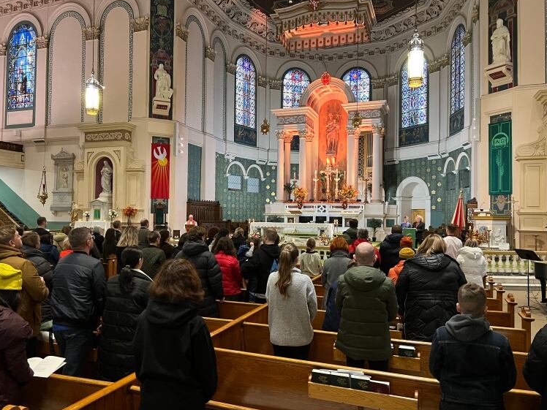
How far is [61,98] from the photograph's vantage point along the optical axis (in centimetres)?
1687

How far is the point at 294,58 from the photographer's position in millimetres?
22014

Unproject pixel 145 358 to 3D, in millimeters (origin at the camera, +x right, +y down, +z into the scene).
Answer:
(-620, 742, 2067)

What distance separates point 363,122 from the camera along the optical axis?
18877 mm

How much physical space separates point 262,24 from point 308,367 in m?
20.4

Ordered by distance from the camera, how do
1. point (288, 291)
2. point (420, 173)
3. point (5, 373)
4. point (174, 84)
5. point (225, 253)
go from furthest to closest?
point (420, 173) → point (174, 84) → point (225, 253) → point (288, 291) → point (5, 373)

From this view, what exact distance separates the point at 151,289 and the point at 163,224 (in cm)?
1374

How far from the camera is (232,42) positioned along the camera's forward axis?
1967 cm

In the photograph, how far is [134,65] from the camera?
15.6 metres

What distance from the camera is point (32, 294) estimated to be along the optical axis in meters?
3.09

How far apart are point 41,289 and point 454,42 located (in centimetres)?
1799

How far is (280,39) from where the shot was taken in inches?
591

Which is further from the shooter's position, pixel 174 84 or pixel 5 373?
pixel 174 84

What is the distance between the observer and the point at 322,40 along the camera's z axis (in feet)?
51.2

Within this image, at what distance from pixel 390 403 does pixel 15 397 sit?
6.67 ft

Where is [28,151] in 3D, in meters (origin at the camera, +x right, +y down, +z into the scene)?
(-10.04, -2.19, 17.44)

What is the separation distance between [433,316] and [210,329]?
2024 mm

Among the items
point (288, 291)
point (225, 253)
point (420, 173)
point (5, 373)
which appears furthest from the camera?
point (420, 173)

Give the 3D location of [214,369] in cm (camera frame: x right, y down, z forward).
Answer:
(-28, 79, 207)

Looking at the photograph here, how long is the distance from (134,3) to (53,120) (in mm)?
5624

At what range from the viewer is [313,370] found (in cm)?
246

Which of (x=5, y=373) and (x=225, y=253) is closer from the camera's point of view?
(x=5, y=373)

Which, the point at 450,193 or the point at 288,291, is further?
the point at 450,193
